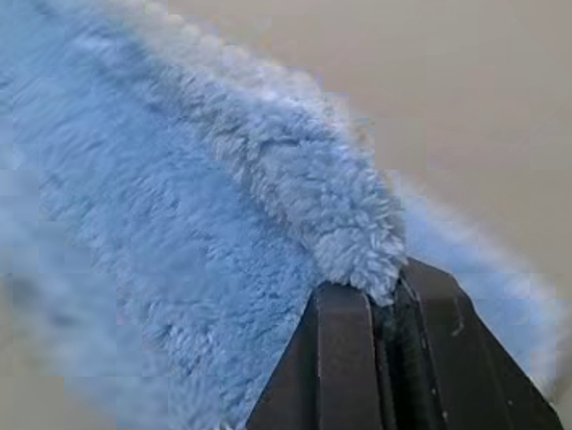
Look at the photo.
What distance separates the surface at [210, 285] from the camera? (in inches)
about 4.3 inches
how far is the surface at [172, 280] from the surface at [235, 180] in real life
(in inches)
about 0.8 inches
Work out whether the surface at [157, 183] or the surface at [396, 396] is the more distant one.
the surface at [157, 183]
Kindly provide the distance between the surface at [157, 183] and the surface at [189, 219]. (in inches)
about 0.5 inches
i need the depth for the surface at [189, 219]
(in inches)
about 4.6 inches
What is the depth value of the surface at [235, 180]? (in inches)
about 4.5 inches
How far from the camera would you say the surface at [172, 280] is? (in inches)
about 4.5 inches
